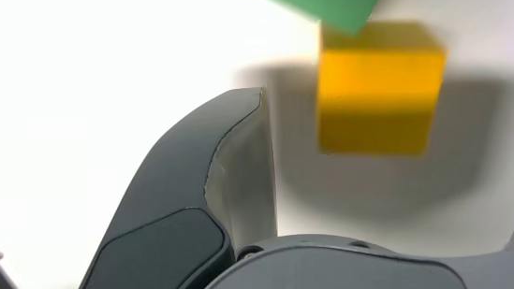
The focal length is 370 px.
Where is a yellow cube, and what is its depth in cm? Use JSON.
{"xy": [381, 100], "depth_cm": 12.4}
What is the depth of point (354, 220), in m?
0.207
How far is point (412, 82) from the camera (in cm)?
12.0
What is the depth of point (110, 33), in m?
0.167
